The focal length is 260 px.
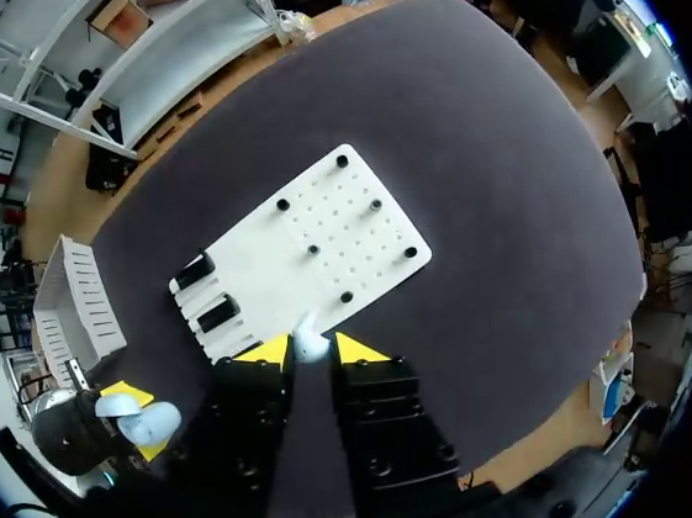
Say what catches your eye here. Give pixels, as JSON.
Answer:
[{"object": "small white earbud", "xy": [308, 344]}]

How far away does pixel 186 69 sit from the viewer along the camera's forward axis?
96.6 cm

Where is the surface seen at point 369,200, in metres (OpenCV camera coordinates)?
(0.025, -0.062, 0.272)

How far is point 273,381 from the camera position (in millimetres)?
78

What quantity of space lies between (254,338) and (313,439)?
0.163m

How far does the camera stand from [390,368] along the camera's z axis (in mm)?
85

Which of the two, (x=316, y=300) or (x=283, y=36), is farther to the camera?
(x=283, y=36)

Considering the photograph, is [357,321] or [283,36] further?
[283,36]

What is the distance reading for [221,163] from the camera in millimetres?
296

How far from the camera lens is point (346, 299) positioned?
268mm

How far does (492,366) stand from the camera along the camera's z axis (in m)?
0.266

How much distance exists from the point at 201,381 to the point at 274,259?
0.705 feet

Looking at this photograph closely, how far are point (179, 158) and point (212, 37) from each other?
1406 mm

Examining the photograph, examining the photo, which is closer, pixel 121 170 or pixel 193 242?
pixel 193 242

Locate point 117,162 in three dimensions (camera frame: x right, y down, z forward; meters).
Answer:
(-1.375, -0.576, 1.047)

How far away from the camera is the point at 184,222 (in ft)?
0.988

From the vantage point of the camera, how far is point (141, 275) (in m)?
0.310

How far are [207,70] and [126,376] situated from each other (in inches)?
55.79
